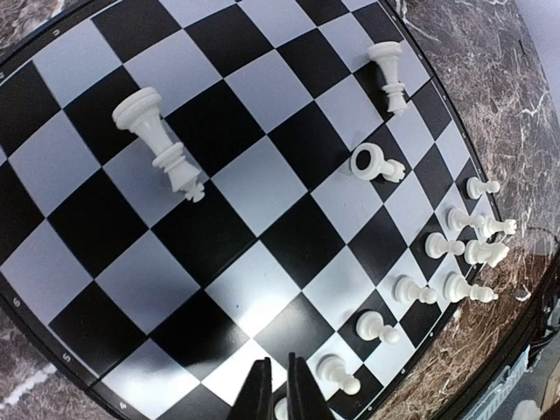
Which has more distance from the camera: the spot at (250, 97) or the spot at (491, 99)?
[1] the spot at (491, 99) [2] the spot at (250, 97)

1

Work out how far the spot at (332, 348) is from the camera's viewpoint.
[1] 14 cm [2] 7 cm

1

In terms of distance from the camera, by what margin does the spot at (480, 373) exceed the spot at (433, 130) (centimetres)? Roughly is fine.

6 cm

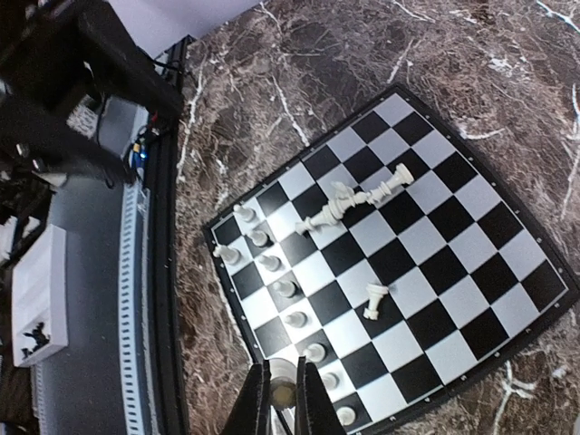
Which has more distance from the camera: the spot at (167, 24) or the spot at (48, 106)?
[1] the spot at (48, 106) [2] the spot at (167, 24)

2

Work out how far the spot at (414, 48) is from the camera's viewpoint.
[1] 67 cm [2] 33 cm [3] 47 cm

2

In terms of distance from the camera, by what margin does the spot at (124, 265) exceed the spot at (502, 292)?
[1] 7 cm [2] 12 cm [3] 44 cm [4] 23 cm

4

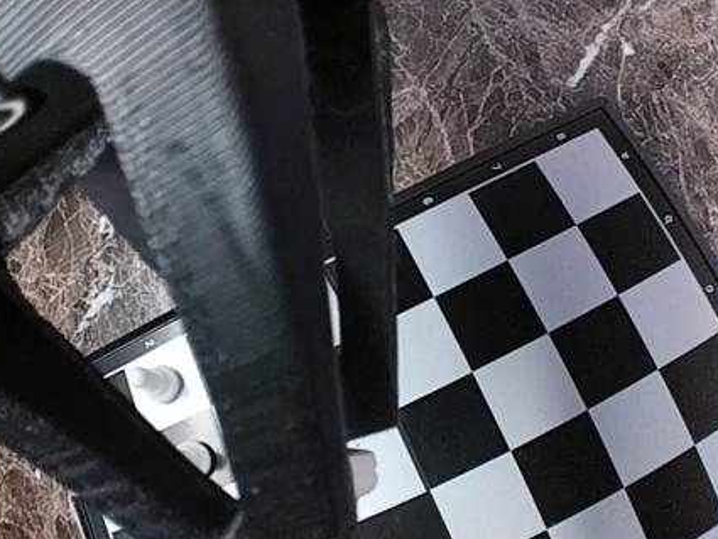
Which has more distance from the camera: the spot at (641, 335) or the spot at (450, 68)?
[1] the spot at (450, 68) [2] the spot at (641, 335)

1

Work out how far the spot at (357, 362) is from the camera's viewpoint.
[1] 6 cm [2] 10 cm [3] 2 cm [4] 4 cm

2

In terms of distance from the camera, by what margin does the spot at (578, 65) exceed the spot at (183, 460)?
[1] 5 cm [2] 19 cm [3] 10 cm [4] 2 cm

2

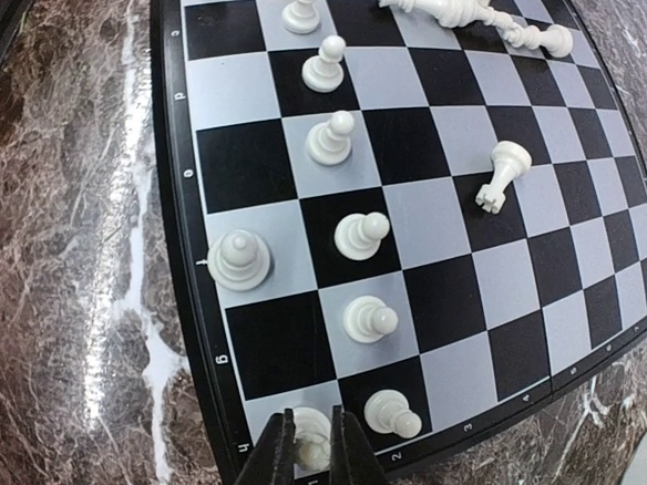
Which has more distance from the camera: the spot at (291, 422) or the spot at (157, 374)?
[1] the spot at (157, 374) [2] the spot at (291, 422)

1

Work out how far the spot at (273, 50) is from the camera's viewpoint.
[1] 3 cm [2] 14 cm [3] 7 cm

2

